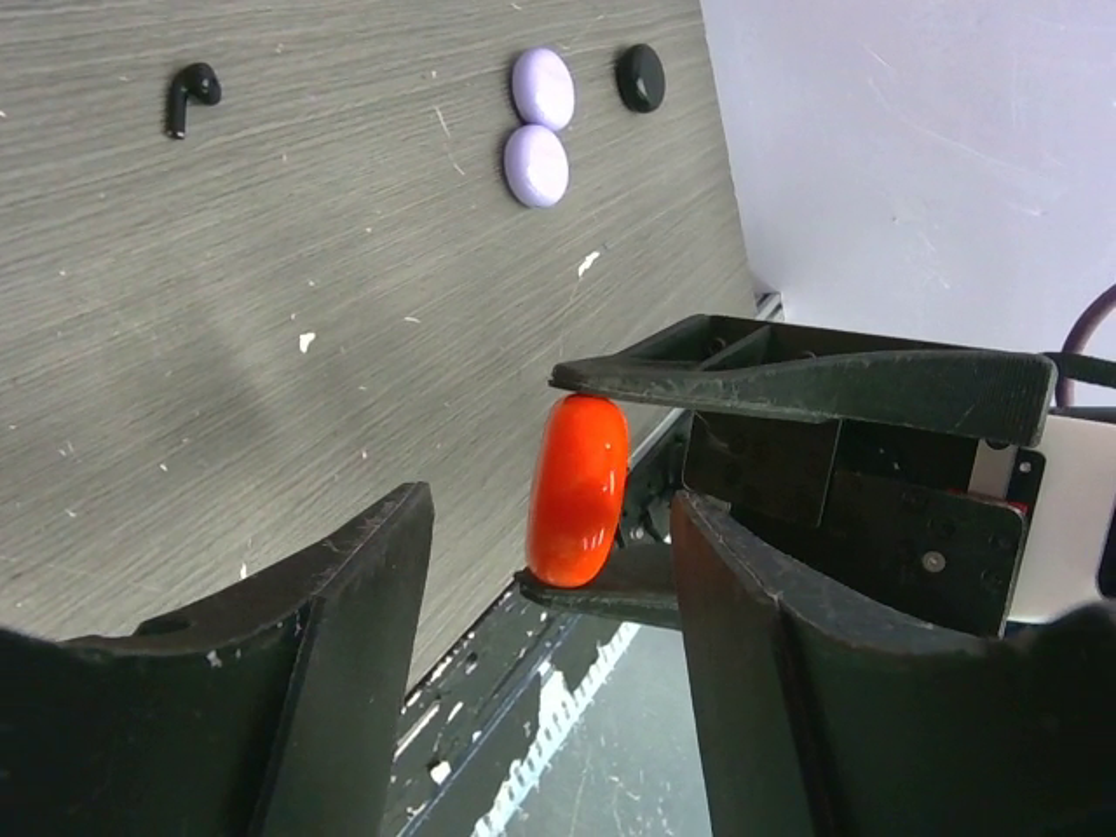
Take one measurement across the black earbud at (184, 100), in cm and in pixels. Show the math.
Actual size ≈ 2.7 cm
Endpoints: (165, 120), (213, 72)
Apparent size = √((213 − 165)² + (120 − 72)²) = 68 px
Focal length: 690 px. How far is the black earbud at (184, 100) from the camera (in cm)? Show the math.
Distance from the camera = focal length × actual size ÷ apparent size = 690 × 2.7 ÷ 68 = 27.4 cm
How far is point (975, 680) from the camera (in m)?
0.046
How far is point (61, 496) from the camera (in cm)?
23.9
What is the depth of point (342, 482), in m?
0.330
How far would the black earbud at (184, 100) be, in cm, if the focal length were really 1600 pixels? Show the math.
Distance from the camera = focal length × actual size ÷ apparent size = 1600 × 2.7 ÷ 68 = 63.5 cm
